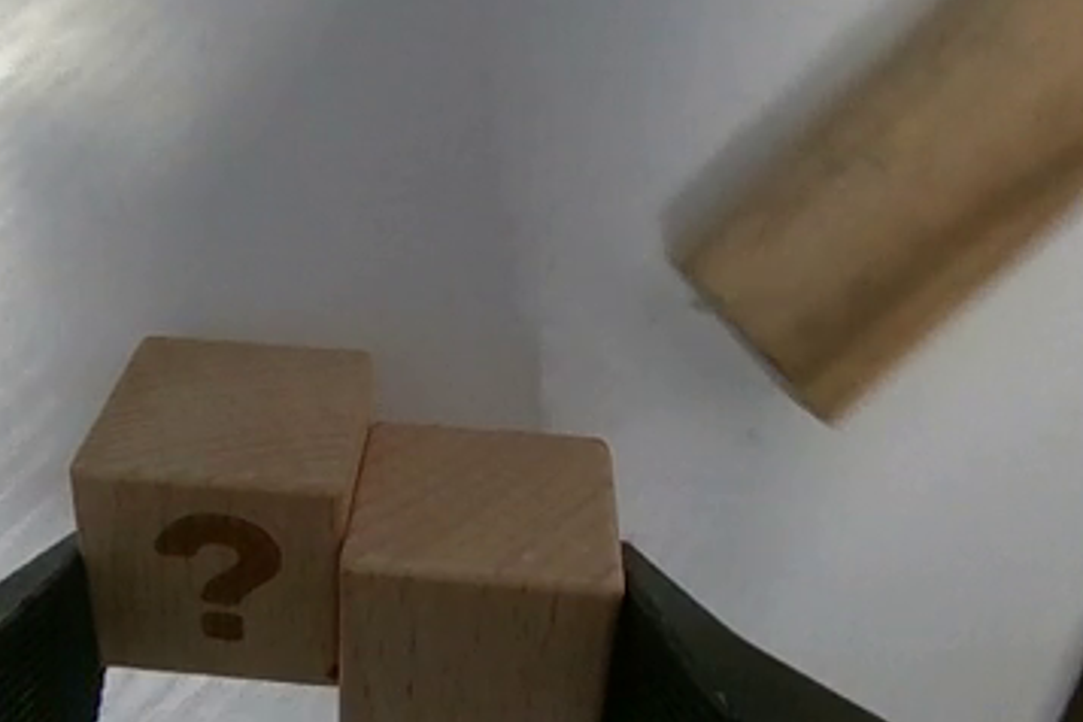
If someone accidentally deleted half the image and the question-mark cube at pixel x=213, y=468 survived, which half went, left or right? right
If an object sitting exactly at the photo's centre swapped places with the question-mark cube at pixel x=213, y=468, which way would the question-mark cube at pixel x=213, y=468 move, left or right? right
